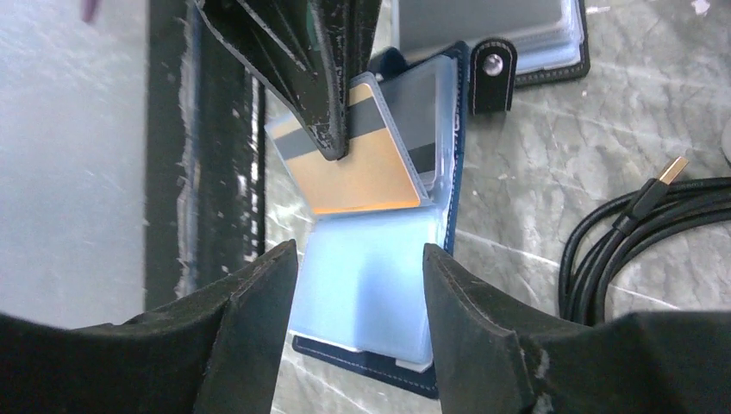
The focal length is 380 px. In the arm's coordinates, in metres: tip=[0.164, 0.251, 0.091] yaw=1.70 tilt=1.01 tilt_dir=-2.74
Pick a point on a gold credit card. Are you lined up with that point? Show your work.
Gold credit card: pixel (361, 183)
Spot straight below the gripper: (381, 249)
Error right in the image ≈ -0.006 m
Error up in the image ≈ 0.030 m
Image right, in the arm's axes = (cos(yaw), sin(yaw)) = (cos(1.70), sin(1.70)) = (-0.129, 0.992)
Image up, in the arm's axes = (-sin(yaw), cos(yaw)) = (-0.992, -0.129)
Move = error right × image right + error up × image up = -0.006 × (-0.129, 0.992) + 0.030 × (-0.992, -0.129) = (-0.029, -0.010) m
Goal = tip + move = (0.164, 0.251) + (-0.029, -0.010) = (0.135, 0.241) m
Distance to move = √((-0.029)² + (-0.010)²) = 0.031 m
Lined up (within 0.02 m)? 0.031 ≥ 0.02, so no
